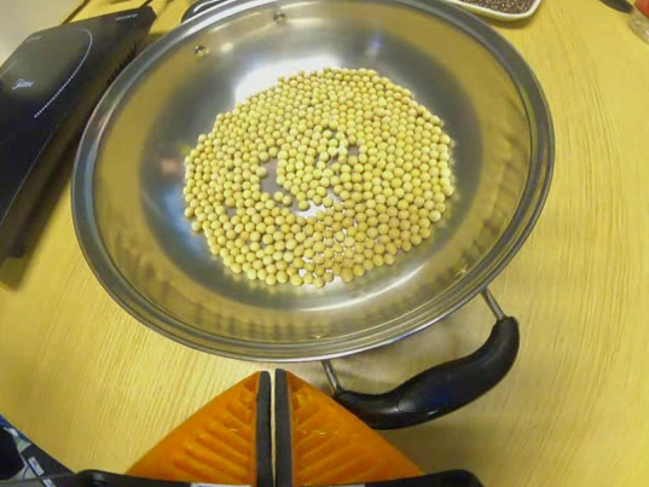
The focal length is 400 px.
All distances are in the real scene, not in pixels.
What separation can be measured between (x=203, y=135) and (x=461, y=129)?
0.175 meters

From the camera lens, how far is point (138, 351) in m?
0.230

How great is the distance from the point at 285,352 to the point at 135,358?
0.473ft

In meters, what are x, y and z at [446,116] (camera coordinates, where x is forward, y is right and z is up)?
(0.227, 0.080, 0.090)

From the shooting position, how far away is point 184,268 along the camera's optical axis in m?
0.211

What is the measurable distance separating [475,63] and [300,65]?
130 millimetres

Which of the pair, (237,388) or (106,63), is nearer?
(237,388)

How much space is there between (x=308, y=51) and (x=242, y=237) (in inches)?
6.48

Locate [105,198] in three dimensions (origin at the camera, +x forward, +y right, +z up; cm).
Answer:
(20.1, -12.8, 2.9)

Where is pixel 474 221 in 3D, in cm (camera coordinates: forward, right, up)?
(19.7, 8.1, 1.2)

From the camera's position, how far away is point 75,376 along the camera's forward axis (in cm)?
22.7

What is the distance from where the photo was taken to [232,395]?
0.398 ft

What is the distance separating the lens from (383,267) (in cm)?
21.1

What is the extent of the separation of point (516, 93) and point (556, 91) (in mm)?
126

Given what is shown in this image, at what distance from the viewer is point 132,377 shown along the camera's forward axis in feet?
0.731

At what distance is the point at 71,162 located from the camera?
0.300 m

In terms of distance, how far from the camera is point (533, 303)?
0.667 feet

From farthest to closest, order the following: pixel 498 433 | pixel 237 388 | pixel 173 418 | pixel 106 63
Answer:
pixel 106 63, pixel 173 418, pixel 498 433, pixel 237 388

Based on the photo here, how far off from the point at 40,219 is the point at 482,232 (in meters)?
0.352

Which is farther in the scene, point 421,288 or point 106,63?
point 106,63

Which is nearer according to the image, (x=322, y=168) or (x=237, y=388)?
(x=237, y=388)

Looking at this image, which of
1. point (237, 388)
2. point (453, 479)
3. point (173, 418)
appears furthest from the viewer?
point (173, 418)

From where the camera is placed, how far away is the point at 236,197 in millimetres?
239
